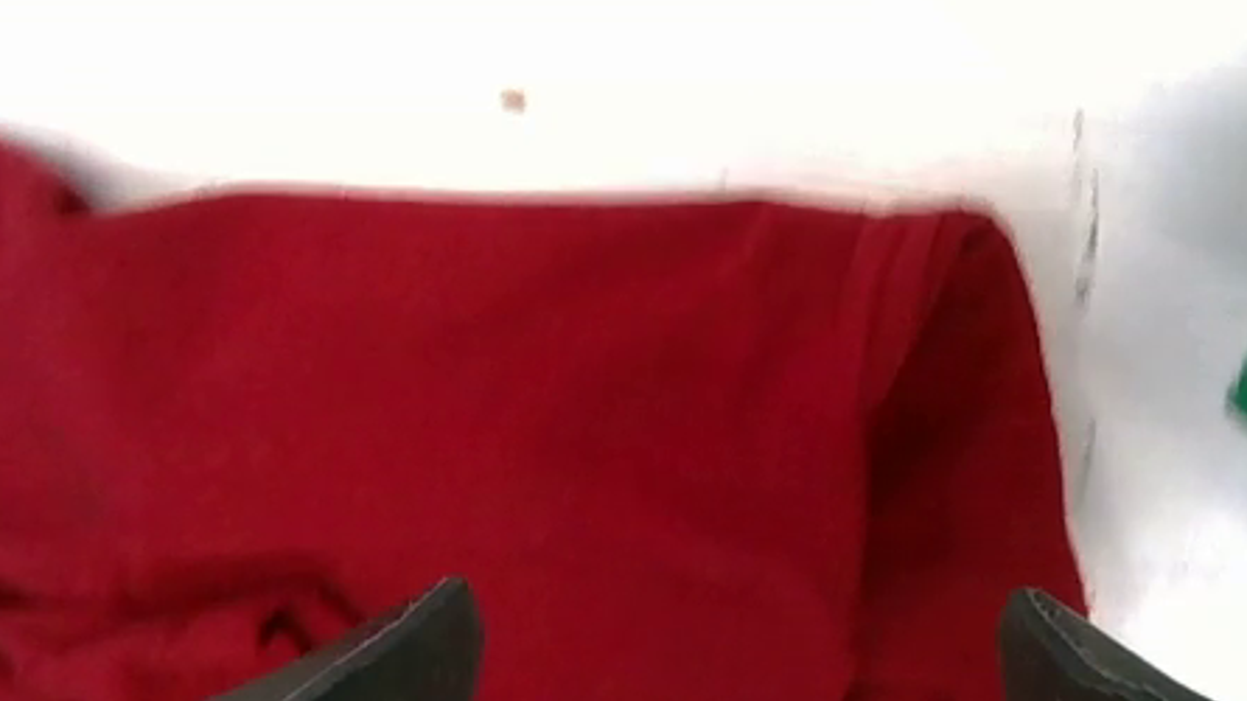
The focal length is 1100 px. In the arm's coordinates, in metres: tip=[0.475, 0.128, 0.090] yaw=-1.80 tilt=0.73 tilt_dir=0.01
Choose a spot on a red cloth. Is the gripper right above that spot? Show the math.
Red cloth: at (729, 444)
Spot straight below the gripper: (815, 522)
Error right in the picture ≈ -0.018 m
Error up in the picture ≈ 0.014 m
Picture right, in the arm's axes = (cos(yaw), sin(yaw)) = (cos(-1.80), sin(-1.80)) = (-0.227, -0.974)
Picture up, in the arm's axes = (-sin(yaw), cos(yaw)) = (0.974, -0.227)
Move = error right × picture right + error up × picture up = -0.018 × (-0.227, -0.974) + 0.014 × (0.974, -0.227) = (0.018, 0.014) m
New position = tip + move = (0.475, 0.128) + (0.018, 0.014) = (0.493, 0.142) m
Length of the move = √(0.018² + 0.014²) = 0.023 m
Lined up (within 0.02 m)? 0.023 ≥ 0.02, so no
